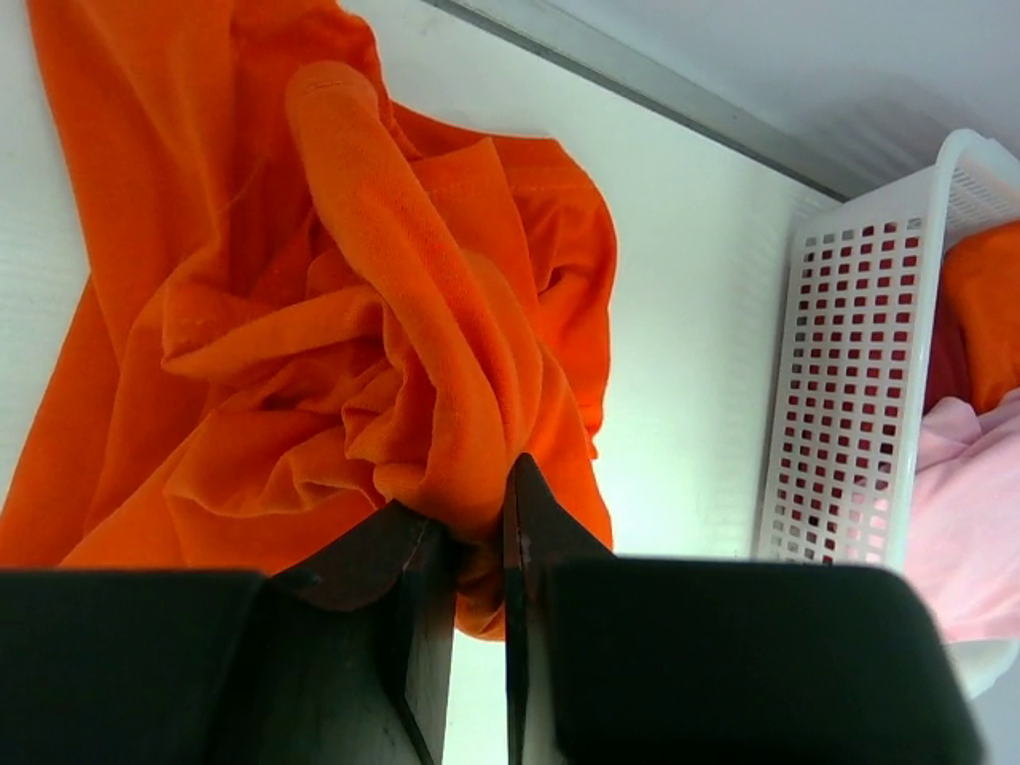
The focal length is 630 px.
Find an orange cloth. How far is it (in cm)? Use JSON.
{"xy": [341, 311], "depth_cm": 17.0}
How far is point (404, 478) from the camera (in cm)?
11.8
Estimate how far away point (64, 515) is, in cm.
19.3
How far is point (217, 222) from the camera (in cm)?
20.1
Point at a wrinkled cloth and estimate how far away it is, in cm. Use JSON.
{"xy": [965, 509], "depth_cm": 35.7}
